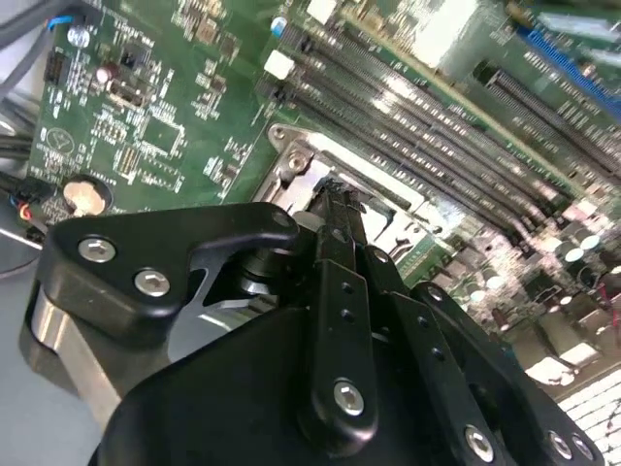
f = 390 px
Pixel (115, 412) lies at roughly fifty-four millimetres from the camera.
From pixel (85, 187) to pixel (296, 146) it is one hundred four millimetres.
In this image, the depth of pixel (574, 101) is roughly one hundred sixty millimetres.
